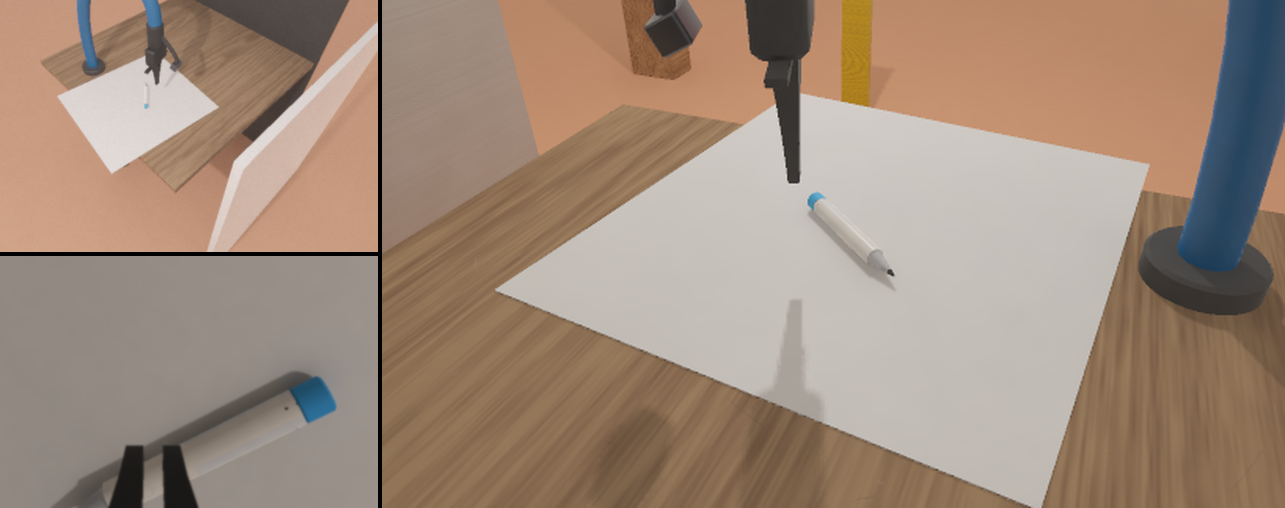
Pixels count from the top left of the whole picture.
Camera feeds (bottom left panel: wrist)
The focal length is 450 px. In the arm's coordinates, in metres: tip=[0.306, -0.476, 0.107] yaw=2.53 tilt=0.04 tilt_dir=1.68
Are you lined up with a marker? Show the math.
Marker: pixel (225, 442)
Spot straight below the gripper: (148, 361)
Gap right in the image ≈ 0.031 m
Gap up in the image ≈ -0.030 m
Image right, in the arm's axes = (cos(yaw), sin(yaw)) = (cos(2.53), sin(2.53)) = (-0.819, 0.574)
Image up, in the arm's axes = (-sin(yaw), cos(yaw)) = (-0.574, -0.819)
Move = gap right * image right + gap up * image up = 0.031 * (-0.819, 0.574) + (-0.030) * (-0.574, -0.819) = (-0.008, 0.042) m
Target = tip + move = (0.306, -0.476) + (-0.008, 0.042) = (0.298, -0.434) m
Distance to move = sqrt((-0.008)^2 + 0.042^2) = 0.043 m
Lined up (within 0.02 m)? 0.043 >= 0.02, so no
